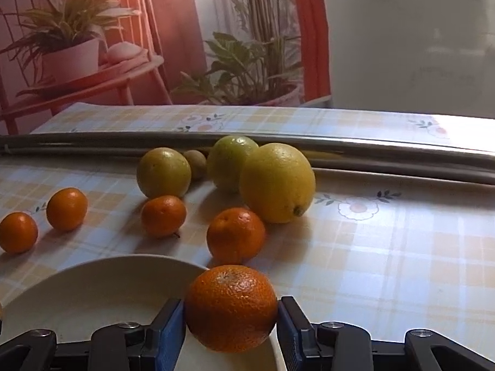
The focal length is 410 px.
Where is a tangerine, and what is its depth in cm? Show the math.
Location: (231, 308)
Edge pixels: (184, 308), (277, 308)
Apparent span = 277 - 184 = 93 px
True span ≈ 3.0 cm
Distance from the camera = focal length × true span / apparent span = 410 × 3.0 / 93 = 13.2 cm
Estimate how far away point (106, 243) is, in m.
0.319
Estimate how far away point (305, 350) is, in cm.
9.9
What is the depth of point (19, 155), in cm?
51.0
